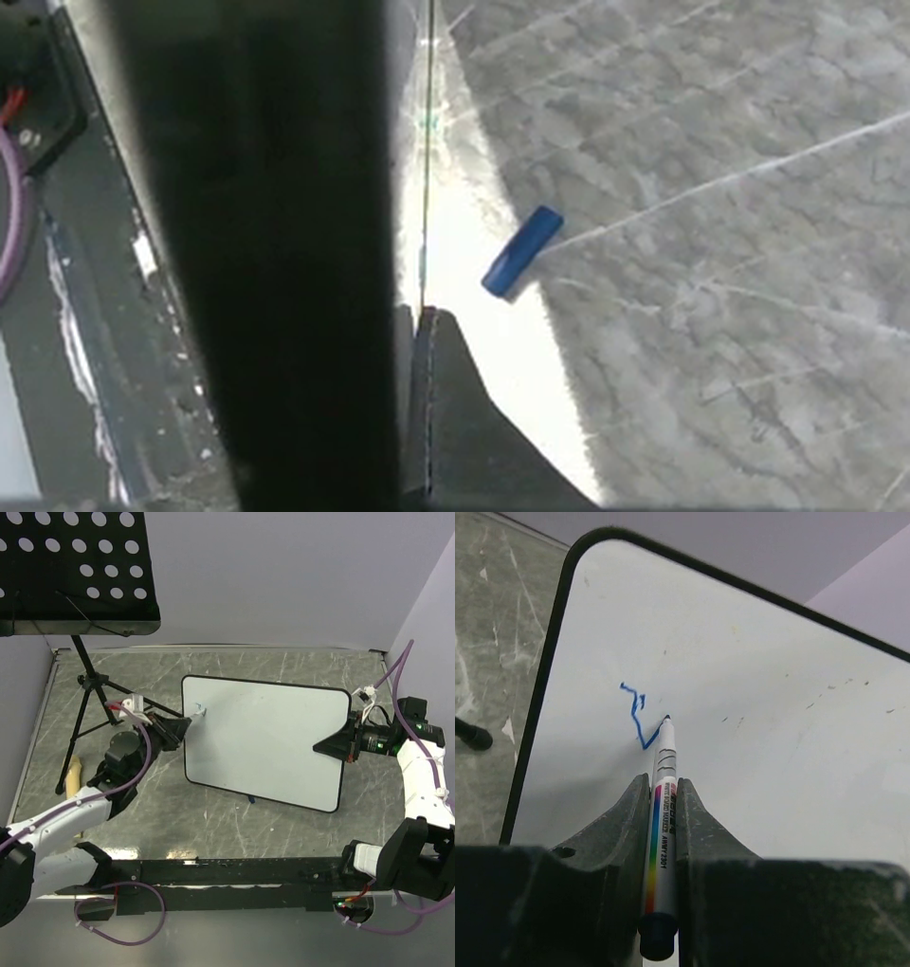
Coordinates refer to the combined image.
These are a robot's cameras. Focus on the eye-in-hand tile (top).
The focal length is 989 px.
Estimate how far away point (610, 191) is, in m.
0.386
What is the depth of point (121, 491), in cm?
47.6
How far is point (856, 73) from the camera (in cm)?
34.7
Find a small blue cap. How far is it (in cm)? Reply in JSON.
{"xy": [523, 252], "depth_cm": 39.4}
